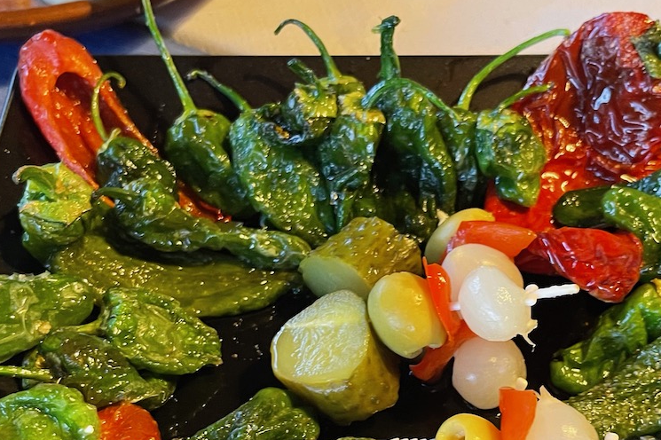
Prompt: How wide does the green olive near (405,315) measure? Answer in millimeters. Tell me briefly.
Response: The green olive near (405,315) is approximately 18 millimeters in width.

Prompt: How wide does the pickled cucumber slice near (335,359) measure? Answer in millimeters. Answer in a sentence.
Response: The pickled cucumber slice near (335,359) is approximately 28 millimeters in width.

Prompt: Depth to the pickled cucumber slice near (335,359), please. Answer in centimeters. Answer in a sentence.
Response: The distance between the lens and the pickled cucumber slice near (335,359) is 32.5 centimeters.

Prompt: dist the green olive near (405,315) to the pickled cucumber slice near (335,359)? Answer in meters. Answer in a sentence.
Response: Measured in 3D, the distance from the green olive near (405,315) to the pickled cucumber slice near (335,359) is 0.023 meters.

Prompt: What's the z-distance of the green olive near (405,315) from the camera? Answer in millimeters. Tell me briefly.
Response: The green olive near (405,315) sits 328 millimeters from the camera.

